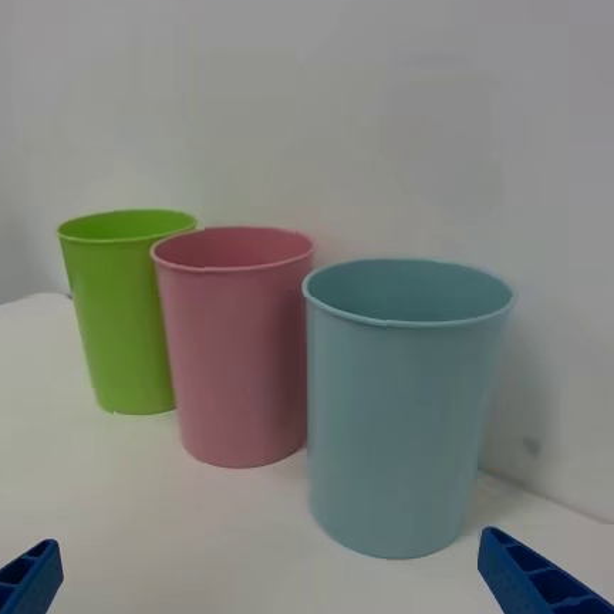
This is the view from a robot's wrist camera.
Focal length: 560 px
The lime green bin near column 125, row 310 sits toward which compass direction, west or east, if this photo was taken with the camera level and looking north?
west
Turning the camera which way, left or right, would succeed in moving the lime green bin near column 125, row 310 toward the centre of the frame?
left
